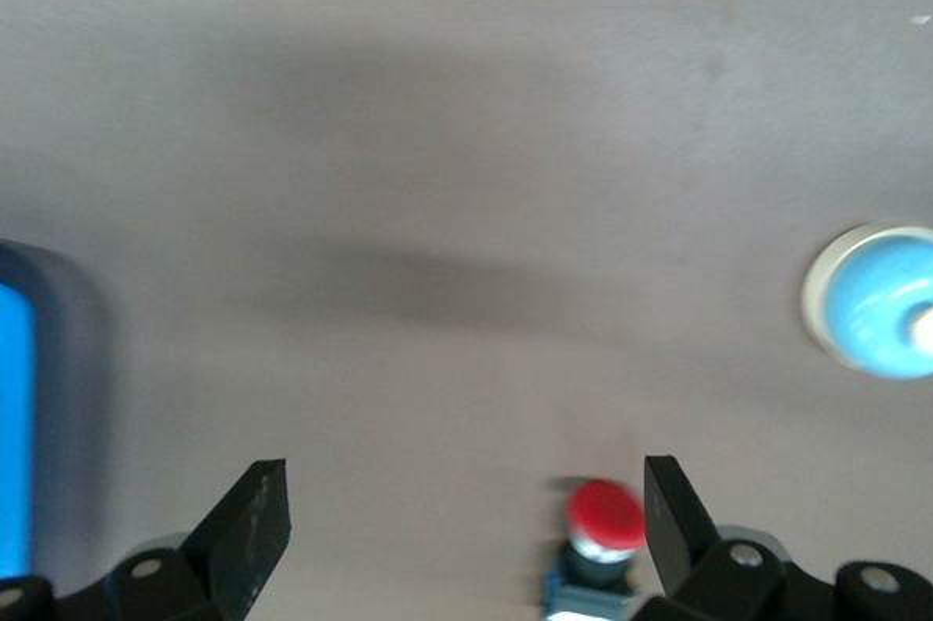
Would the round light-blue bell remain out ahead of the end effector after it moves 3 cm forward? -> Yes
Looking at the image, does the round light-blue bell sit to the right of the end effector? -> Yes
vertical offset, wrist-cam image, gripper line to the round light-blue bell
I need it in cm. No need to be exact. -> Up: 3 cm
